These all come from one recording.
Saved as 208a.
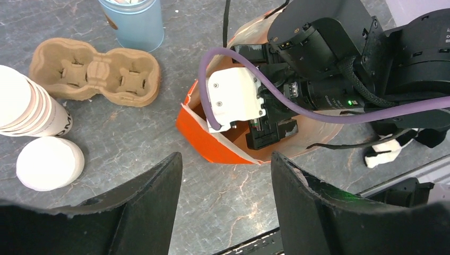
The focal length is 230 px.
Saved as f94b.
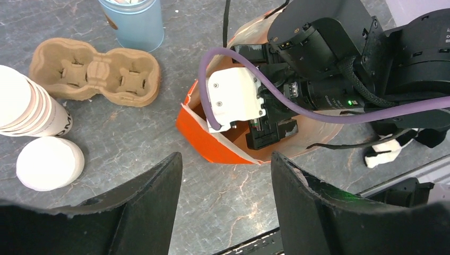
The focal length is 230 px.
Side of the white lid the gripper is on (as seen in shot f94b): right
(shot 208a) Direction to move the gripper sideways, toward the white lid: left.
